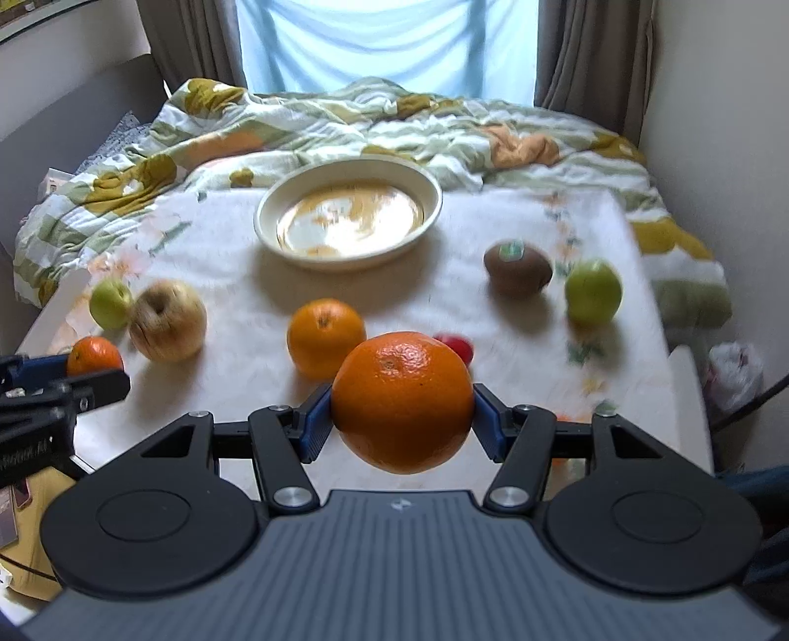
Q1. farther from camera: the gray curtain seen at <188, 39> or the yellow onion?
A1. the gray curtain

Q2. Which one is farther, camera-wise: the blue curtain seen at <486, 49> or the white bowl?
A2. the blue curtain

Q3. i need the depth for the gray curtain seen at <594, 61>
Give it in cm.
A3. 99.2 centimetres

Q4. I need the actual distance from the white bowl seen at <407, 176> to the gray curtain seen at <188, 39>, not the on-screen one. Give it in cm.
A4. 146.9 centimetres

